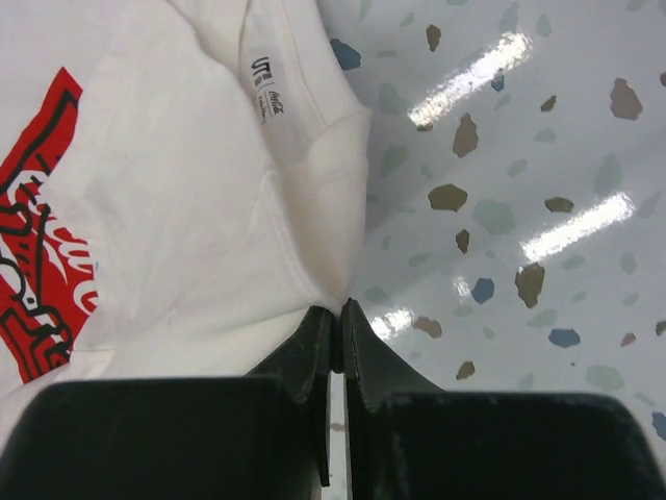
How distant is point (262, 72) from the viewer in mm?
220

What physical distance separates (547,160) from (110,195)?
0.889 ft

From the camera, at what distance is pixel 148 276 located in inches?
10.66

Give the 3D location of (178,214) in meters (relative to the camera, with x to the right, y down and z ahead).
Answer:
(-0.100, -0.026, 0.251)

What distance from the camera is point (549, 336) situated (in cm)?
23.2

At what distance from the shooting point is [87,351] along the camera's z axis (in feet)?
1.014

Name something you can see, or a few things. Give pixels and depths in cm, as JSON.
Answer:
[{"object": "collar label", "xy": [265, 83], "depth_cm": 21.8}]

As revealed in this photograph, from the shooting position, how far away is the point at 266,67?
219mm

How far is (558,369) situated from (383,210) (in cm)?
13.7

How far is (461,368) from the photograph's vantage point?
9.98 inches

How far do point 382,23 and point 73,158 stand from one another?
225 mm

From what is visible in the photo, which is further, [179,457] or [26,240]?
[26,240]

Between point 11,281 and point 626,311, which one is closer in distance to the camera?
point 626,311

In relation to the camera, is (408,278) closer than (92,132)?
Yes

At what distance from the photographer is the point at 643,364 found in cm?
22.0

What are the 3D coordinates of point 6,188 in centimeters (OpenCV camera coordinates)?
(-25.5, -5.2, 30.8)

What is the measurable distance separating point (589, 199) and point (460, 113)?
0.080 m

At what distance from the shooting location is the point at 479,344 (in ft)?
0.808
